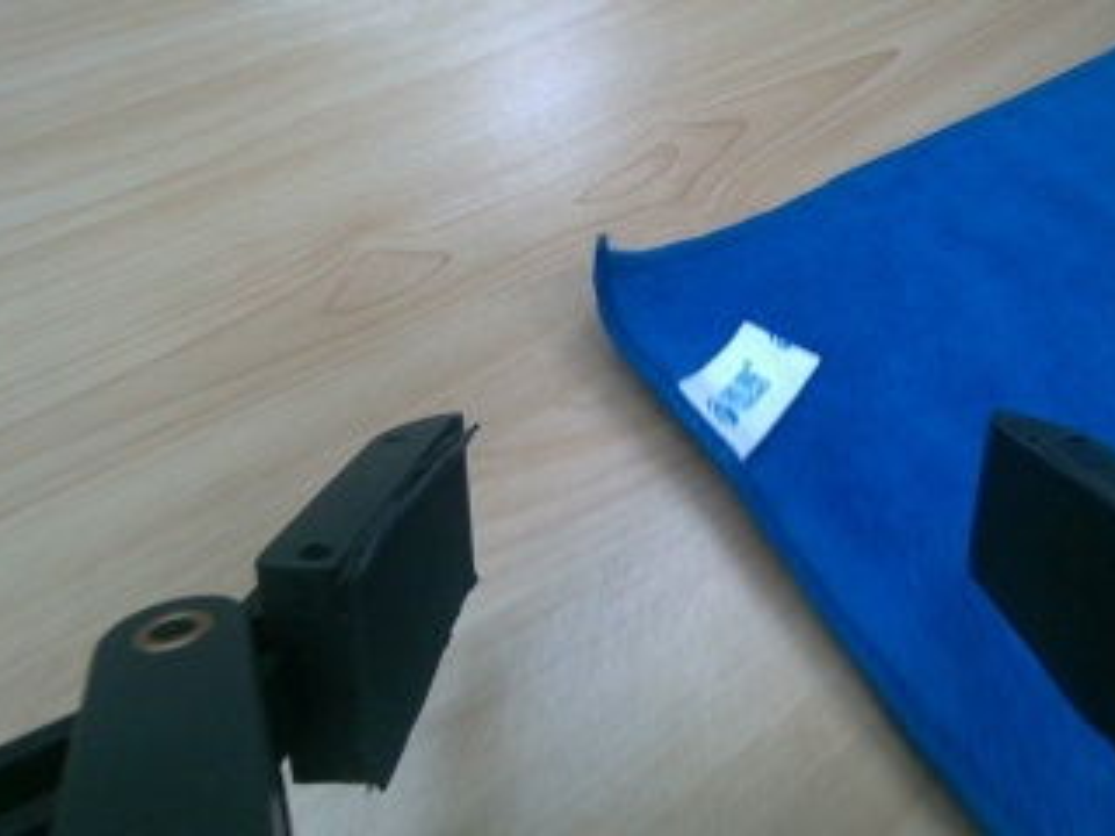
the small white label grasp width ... 1.9 centimetres.
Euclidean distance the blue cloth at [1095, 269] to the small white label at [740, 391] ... 11.4 centimetres.
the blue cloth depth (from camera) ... 20.5 centimetres.
